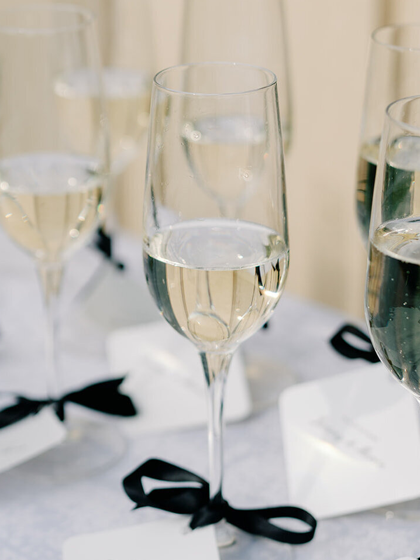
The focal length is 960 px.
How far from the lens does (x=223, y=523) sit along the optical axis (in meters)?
0.77

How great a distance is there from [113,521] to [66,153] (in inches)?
12.8

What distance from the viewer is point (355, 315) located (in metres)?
1.72

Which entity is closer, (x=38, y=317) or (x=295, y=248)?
(x=38, y=317)

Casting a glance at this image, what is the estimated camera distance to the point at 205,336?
2.20ft

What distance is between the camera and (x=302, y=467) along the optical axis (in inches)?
32.5

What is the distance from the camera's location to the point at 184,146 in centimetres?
64

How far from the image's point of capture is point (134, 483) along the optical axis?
0.76m

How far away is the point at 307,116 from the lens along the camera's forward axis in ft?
5.37

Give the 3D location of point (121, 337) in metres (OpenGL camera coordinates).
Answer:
(-0.09, -0.06, -1.03)

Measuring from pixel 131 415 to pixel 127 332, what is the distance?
14cm

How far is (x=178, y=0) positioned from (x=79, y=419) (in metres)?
1.05

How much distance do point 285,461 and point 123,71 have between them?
500mm

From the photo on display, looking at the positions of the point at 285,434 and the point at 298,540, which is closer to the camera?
the point at 298,540

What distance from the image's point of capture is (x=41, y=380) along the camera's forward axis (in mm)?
1018

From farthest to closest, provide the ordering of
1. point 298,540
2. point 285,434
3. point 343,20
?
point 343,20
point 285,434
point 298,540

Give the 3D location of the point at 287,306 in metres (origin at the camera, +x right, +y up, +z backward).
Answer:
(0.09, -0.03, -1.18)

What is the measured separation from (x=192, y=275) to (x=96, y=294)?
1.79ft

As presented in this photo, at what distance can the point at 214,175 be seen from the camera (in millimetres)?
694

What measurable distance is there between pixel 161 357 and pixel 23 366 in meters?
0.16

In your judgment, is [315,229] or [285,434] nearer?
[285,434]

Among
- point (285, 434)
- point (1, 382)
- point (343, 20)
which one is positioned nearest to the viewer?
point (285, 434)

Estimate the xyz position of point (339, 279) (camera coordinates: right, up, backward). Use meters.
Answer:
(0.23, 0.00, -1.72)
